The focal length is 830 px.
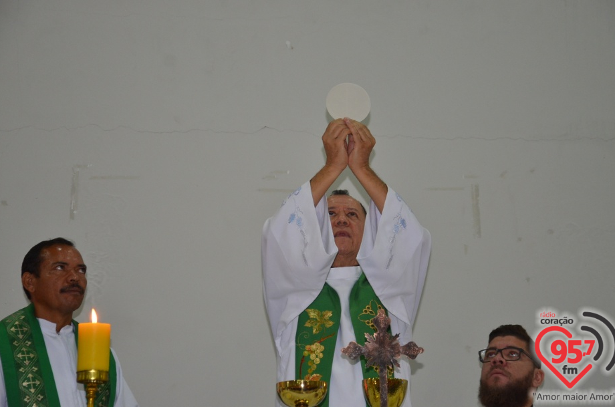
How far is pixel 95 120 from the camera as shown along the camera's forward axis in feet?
18.9

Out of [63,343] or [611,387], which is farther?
[611,387]

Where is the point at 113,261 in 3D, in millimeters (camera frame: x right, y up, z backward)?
(-1290, -388, -5512)

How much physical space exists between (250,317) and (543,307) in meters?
1.97

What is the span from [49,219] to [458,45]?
3.14 m

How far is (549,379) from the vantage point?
213 inches

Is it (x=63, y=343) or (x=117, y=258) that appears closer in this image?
(x=63, y=343)

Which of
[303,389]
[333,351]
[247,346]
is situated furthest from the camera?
[247,346]

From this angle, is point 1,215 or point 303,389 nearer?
point 303,389

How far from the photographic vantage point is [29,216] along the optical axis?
557 cm

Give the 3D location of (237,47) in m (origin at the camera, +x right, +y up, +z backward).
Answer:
(-0.50, 1.12, -5.92)

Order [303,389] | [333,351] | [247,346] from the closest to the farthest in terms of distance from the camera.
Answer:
[303,389] < [333,351] < [247,346]

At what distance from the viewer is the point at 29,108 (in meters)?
5.80

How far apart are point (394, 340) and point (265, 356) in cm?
251

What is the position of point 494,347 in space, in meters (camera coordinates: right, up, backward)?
(1.02, -0.78, -4.48)

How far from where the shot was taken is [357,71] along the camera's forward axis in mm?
5914

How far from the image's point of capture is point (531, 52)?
6.05 meters

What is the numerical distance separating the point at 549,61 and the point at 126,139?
10.2 ft

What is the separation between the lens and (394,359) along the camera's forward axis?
9.85 feet

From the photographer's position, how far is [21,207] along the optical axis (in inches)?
220

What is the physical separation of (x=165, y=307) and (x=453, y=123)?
2.38 meters

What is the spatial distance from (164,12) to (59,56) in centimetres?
81

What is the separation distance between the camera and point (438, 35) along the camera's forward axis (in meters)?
6.02
